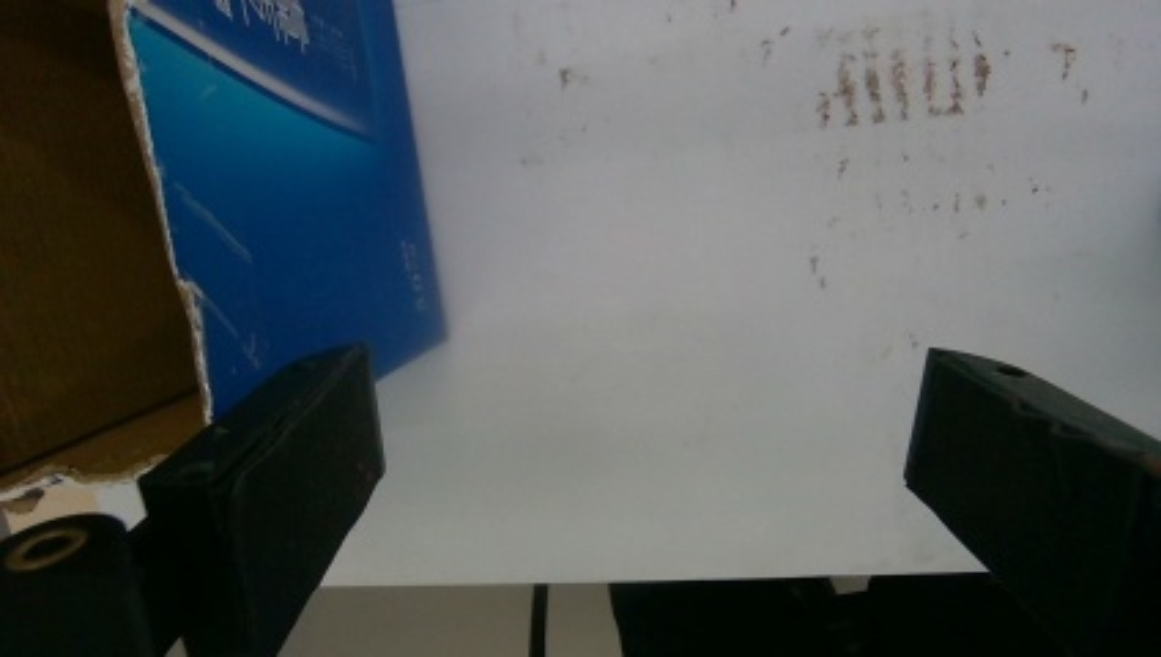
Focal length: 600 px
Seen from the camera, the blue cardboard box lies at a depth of 17.4 cm.
